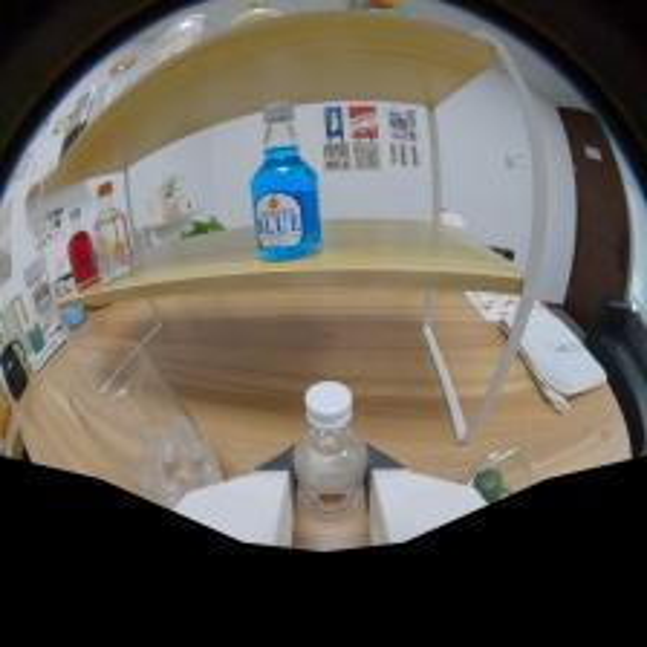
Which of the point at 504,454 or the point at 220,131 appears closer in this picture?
the point at 504,454

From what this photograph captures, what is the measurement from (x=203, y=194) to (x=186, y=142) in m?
0.489

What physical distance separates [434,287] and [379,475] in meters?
0.093

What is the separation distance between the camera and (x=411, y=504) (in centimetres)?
6.7

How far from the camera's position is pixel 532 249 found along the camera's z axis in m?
0.094

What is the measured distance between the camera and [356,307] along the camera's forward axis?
1.409 feet

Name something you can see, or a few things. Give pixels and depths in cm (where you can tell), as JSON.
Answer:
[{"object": "small clear bottle", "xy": [330, 460]}, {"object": "green lime", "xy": [492, 486], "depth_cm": 10.6}, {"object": "wooden shelf", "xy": [391, 252], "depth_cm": 14.4}, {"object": "blue bottle", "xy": [287, 194], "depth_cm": 11.8}, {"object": "clear glass", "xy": [142, 420]}]

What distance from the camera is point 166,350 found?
0.350 m

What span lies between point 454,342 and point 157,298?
2.194 feet

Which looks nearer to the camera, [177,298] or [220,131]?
[177,298]

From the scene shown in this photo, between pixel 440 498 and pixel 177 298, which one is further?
pixel 177 298

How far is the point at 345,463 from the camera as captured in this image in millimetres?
98

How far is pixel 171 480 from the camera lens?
4.09 inches

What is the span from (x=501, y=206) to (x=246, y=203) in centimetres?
211.2

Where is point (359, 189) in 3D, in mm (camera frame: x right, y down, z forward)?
(265, -1007, 1662)

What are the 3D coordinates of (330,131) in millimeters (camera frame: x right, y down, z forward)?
(52, -1421, 1438)

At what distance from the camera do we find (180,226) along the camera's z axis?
4.624 ft

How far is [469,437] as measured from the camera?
7.04 inches
